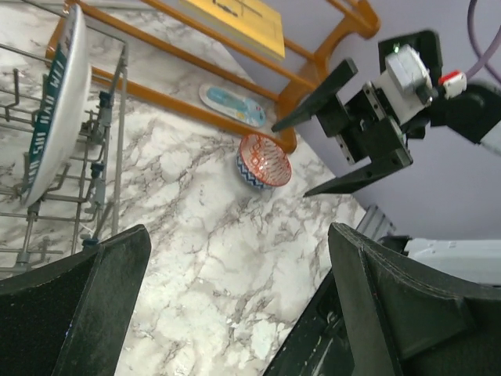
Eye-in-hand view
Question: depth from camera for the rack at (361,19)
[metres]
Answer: Approx. 0.549 m

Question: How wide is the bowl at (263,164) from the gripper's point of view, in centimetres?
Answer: Approx. 11.5 cm

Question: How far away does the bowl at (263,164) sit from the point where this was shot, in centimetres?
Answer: Approx. 62.1 cm

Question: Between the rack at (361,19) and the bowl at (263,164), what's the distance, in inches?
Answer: Approx. 12.5 in

